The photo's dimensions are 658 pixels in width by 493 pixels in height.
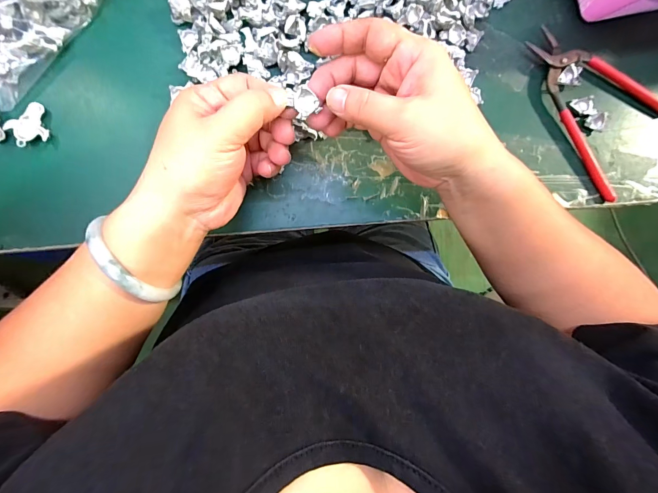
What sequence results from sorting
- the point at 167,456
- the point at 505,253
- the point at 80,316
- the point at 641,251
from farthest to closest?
the point at 641,251, the point at 505,253, the point at 80,316, the point at 167,456

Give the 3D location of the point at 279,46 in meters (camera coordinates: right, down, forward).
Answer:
(-0.040, -0.165, 0.274)

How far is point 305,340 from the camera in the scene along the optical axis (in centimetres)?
17.6

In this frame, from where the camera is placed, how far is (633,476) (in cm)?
13.3

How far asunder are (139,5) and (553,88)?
0.37 m

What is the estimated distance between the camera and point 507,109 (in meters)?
0.31

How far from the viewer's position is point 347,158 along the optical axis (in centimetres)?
29.1

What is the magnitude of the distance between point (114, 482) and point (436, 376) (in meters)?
0.14

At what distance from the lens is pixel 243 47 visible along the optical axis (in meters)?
0.27

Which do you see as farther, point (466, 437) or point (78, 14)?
point (78, 14)

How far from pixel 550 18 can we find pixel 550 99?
0.08 meters

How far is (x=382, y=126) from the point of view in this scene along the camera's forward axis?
0.20 meters

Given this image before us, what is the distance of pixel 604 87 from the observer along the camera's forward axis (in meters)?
0.31

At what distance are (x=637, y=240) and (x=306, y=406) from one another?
1.45 metres

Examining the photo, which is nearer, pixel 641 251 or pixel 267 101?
pixel 267 101

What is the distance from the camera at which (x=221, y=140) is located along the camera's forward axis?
0.607ft

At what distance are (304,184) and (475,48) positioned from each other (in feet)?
0.66

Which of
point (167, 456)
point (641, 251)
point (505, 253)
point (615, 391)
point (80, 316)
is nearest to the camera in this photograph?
point (167, 456)

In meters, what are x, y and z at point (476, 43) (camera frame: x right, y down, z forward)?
(0.134, -0.185, 0.300)

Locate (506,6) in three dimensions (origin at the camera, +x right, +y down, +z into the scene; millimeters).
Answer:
(166, -225, 308)

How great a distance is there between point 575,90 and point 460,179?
0.20 m

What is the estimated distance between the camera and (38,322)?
0.20 m
